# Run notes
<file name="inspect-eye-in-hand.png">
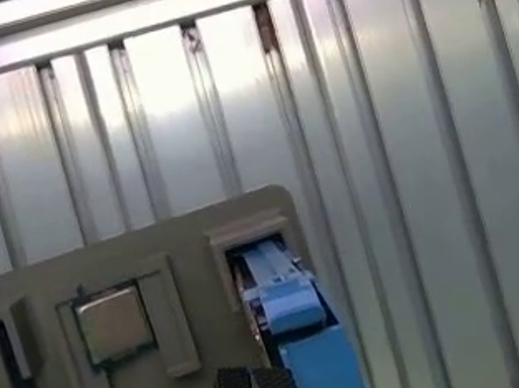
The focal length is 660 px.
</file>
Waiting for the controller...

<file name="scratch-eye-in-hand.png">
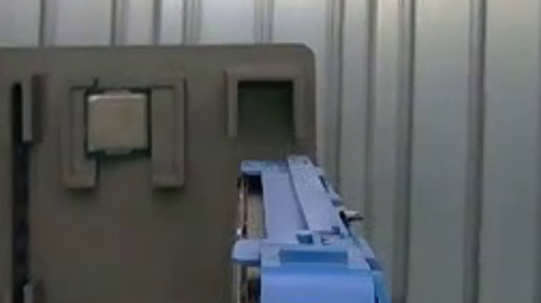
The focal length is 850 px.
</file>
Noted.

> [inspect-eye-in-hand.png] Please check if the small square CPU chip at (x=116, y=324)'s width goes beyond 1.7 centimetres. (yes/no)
yes
